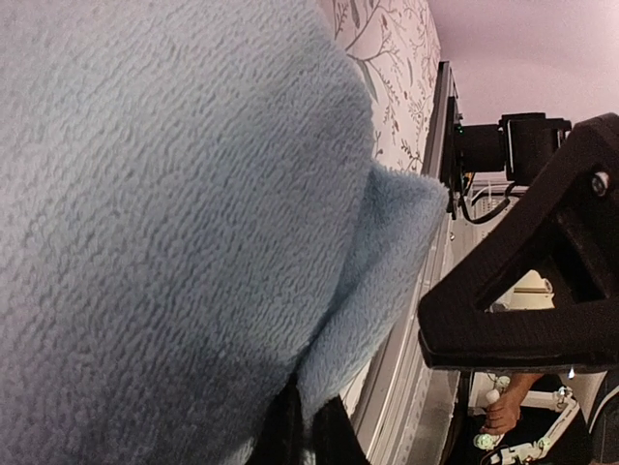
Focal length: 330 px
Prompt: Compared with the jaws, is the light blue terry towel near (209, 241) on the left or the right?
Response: It's left for the light blue terry towel near (209, 241).

